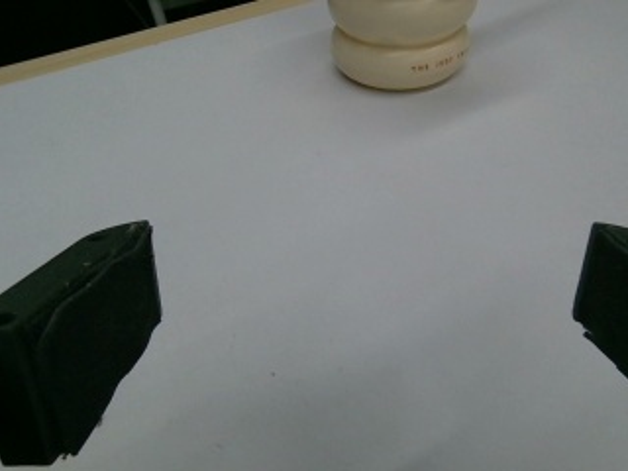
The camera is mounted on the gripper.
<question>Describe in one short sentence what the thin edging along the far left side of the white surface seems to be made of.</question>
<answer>It seems to be made of light-coloured wood.</answer>
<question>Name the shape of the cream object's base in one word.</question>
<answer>Round</answer>
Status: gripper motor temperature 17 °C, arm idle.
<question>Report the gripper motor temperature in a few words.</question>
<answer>17 °C</answer>
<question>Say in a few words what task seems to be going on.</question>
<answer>Gripper open above a table</answer>
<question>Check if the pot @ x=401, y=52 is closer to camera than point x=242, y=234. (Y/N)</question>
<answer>N</answer>
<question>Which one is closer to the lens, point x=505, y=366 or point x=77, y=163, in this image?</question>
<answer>That would be point x=505, y=366.</answer>
